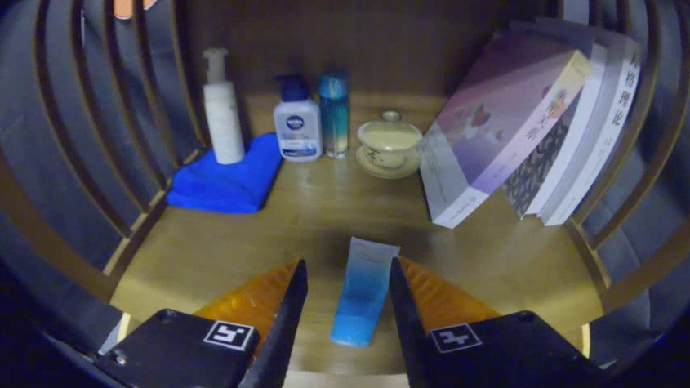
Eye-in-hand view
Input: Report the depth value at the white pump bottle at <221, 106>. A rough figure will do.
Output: Approximately 31cm.
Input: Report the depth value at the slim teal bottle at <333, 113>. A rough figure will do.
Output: Approximately 34cm.
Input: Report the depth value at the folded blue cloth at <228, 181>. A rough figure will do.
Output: Approximately 29cm.
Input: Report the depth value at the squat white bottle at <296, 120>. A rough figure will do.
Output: Approximately 33cm.
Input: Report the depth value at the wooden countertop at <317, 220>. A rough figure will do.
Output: Approximately 28cm.
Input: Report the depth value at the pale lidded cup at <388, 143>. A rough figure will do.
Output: Approximately 31cm.
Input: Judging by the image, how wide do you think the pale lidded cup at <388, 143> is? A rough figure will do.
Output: Approximately 7cm.
